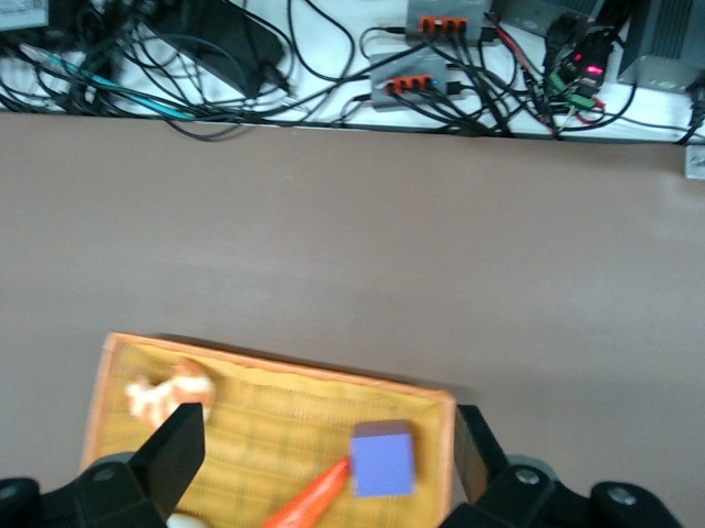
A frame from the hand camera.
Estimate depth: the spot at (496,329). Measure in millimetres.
508
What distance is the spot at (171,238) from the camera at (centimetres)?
56.2
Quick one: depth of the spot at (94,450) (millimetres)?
482
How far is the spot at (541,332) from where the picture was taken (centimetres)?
50.3
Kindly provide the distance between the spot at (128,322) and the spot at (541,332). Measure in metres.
0.520
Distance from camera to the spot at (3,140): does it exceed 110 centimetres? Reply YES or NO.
NO
